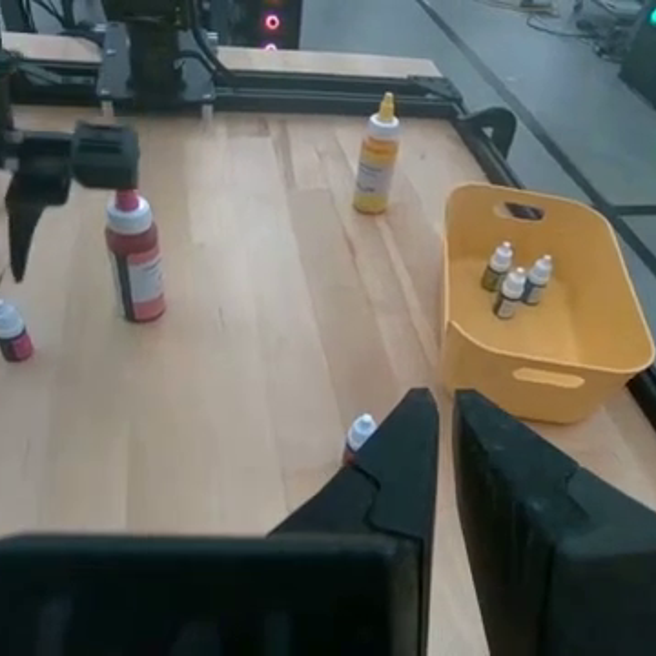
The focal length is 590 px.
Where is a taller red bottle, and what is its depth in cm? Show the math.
Pixel: (132, 230)
Edges: (112, 258), (159, 253)
Span in pixels = √((159 − 112)² + (258 − 253)²) = 47 px
Physical span ≈ 3.2 cm
Distance from the camera = focal length × physical span ÷ span in pixels = 590 × 3.2 ÷ 47 = 40.2 cm
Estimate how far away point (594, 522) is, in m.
0.062
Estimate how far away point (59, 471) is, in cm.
35.7
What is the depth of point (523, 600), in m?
0.068
